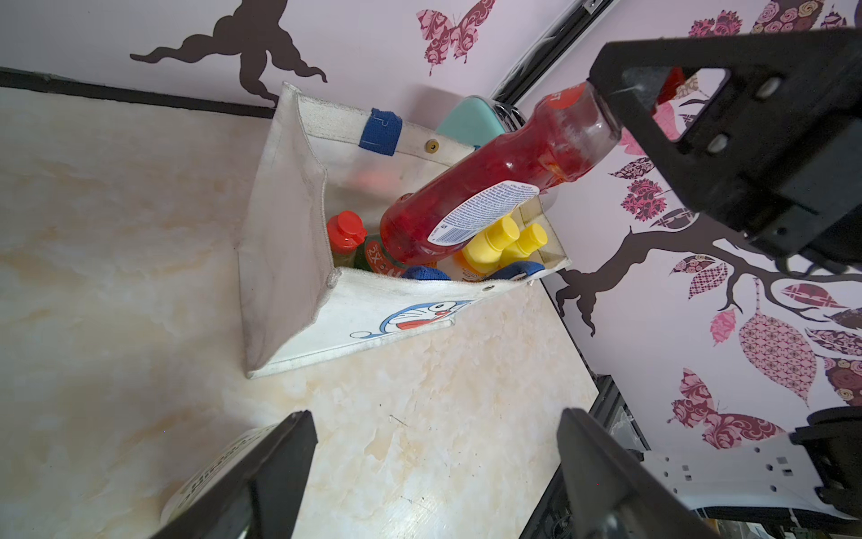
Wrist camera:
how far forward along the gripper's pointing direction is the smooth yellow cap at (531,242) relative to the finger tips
roughly 10.2 inches
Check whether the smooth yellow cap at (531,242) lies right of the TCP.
yes
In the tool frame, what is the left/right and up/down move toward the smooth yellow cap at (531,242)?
right: 4.5 inches, down: 2.2 inches
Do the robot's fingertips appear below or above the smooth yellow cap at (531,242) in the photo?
below
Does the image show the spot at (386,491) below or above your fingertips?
below
